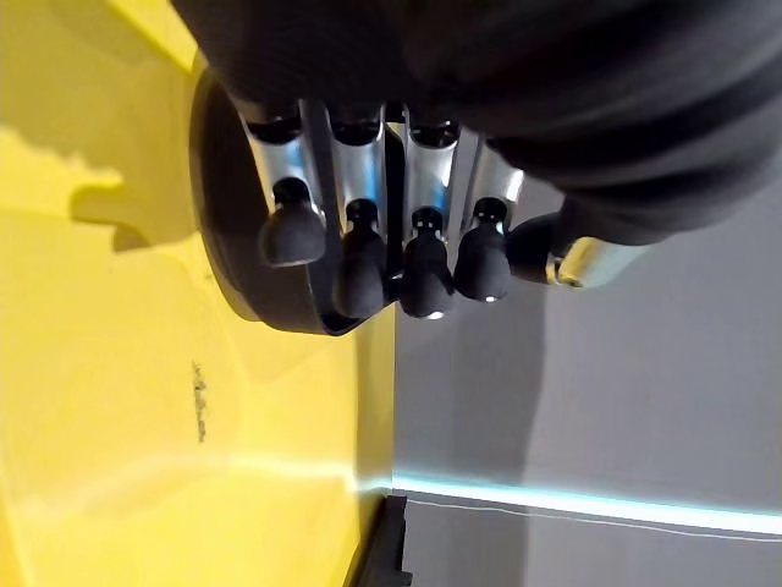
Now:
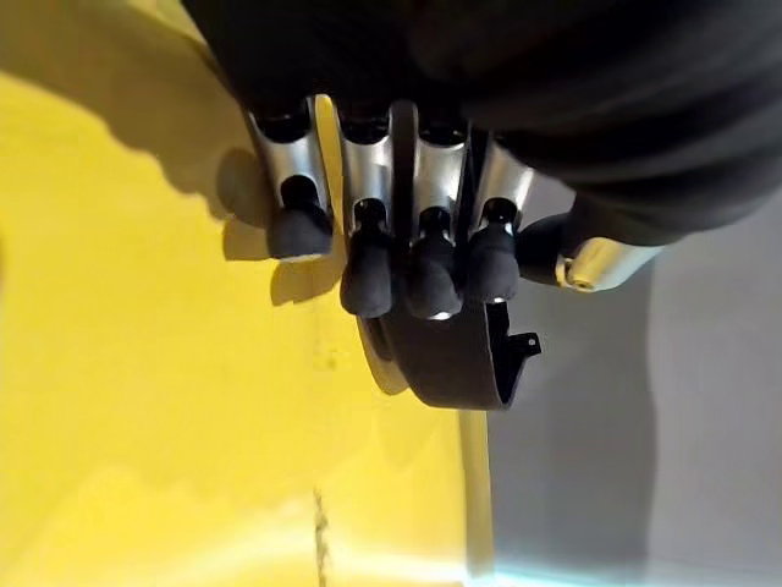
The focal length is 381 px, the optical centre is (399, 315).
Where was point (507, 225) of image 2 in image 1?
on the gripper
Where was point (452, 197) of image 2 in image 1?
moved
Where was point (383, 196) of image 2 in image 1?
moved
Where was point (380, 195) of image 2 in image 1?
moved
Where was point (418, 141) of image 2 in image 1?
on the gripper
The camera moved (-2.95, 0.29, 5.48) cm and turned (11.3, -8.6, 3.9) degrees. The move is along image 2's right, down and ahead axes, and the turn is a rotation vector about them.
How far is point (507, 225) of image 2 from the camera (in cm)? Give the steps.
In image 1: it moves with the camera, so can't triangulate
Estimated depth ≈ 10.6 cm
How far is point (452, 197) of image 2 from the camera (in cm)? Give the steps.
In image 1: it moved, so can't triangulate
Estimated depth ≈ 10.4 cm
